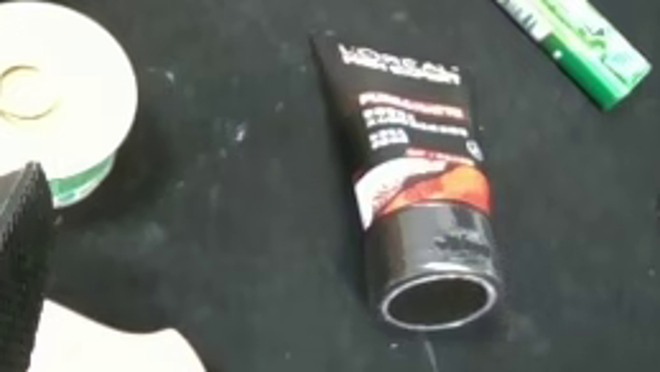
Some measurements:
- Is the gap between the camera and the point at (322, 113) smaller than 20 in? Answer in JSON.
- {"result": true}
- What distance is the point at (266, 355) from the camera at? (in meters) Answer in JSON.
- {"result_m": 0.293}
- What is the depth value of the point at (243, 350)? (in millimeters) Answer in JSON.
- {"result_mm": 290}
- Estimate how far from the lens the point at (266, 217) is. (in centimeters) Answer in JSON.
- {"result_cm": 31.5}
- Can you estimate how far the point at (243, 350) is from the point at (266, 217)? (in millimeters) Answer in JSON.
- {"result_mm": 53}
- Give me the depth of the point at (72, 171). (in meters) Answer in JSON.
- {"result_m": 0.257}
